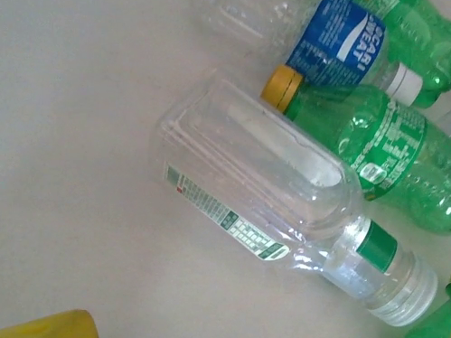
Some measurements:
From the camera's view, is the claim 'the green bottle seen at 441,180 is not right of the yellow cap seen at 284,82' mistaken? yes
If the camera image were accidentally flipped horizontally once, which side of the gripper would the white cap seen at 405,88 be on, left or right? left
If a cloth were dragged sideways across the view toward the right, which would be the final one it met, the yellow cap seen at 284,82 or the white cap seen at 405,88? the white cap
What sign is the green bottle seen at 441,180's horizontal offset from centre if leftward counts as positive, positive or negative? negative
